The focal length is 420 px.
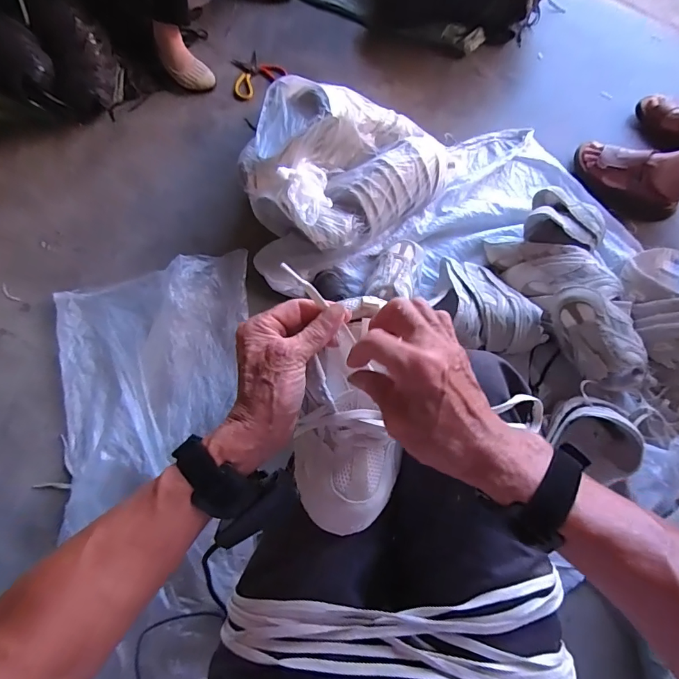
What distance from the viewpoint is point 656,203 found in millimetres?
1018

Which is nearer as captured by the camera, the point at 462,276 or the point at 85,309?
the point at 462,276

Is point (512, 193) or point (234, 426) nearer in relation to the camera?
point (234, 426)

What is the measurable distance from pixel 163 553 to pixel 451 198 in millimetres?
992

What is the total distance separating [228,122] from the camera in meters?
1.193

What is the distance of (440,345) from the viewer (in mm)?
294

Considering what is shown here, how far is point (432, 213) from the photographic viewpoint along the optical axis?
3.396 feet

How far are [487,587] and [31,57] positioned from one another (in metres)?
1.438

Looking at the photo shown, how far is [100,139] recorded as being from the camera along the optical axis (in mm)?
1179

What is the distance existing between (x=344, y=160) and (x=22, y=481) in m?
1.000

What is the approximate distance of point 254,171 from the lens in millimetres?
944

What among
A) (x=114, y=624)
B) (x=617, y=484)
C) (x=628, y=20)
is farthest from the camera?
(x=628, y=20)

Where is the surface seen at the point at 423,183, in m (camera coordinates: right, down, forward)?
(0.196, -0.363, 0.975)

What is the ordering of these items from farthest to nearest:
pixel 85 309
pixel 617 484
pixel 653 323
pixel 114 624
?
pixel 85 309, pixel 653 323, pixel 617 484, pixel 114 624

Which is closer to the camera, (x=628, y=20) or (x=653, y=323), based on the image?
(x=653, y=323)

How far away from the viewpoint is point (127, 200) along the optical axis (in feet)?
3.698

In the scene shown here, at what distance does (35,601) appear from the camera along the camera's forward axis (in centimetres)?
25.6

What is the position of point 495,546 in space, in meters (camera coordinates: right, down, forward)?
(0.135, 0.179, 0.362)

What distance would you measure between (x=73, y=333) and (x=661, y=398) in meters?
1.284

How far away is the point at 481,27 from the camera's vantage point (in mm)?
1201

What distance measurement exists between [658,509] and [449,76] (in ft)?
3.978

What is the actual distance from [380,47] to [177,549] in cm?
146.1

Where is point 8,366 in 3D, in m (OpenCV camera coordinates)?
(-0.780, 0.064, 0.988)
